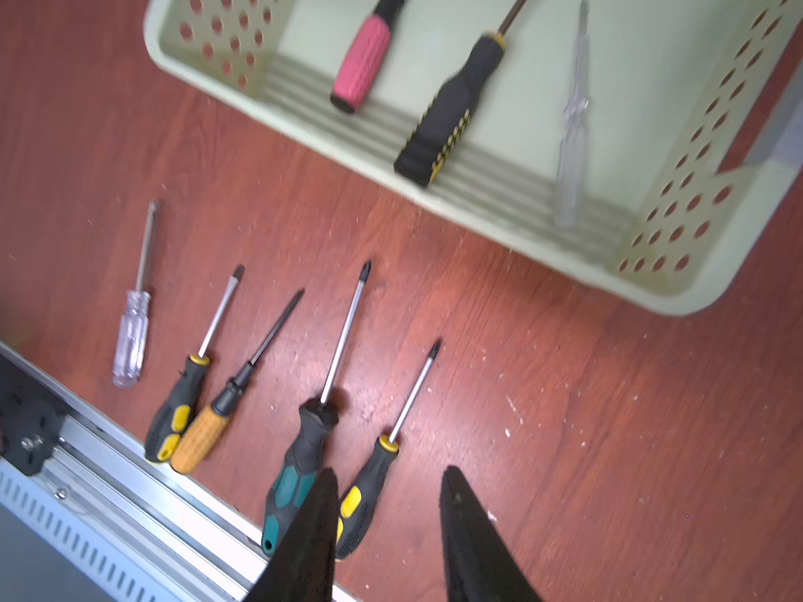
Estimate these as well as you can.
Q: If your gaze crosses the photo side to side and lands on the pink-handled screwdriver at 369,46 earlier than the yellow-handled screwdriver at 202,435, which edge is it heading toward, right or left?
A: Left
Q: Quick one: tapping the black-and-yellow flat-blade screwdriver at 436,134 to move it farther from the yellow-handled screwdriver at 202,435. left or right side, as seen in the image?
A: Left
